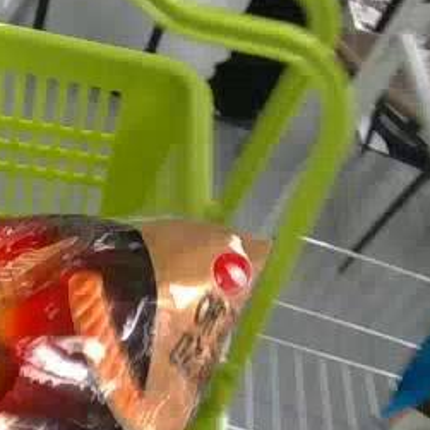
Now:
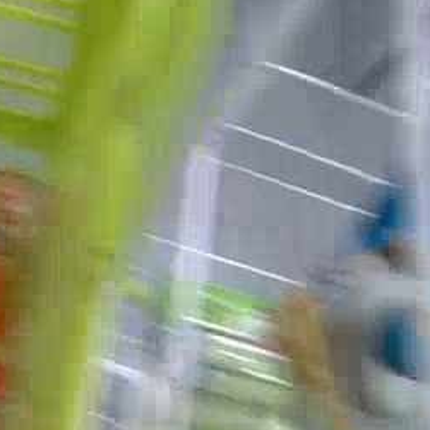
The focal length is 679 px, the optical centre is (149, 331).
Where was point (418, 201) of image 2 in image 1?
out of view
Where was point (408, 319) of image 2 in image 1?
out of view
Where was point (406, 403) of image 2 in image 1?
out of view
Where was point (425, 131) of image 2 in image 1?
out of view
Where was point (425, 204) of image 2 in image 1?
out of view
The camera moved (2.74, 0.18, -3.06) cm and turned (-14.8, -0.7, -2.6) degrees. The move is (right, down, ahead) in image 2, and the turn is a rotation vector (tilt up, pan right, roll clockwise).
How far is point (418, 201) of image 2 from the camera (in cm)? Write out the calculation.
In image 1: out of view, so can't triangulate
Depth ≈ 25.6 cm
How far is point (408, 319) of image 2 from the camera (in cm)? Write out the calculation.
In image 1: out of view, so can't triangulate
Depth ≈ 43.4 cm
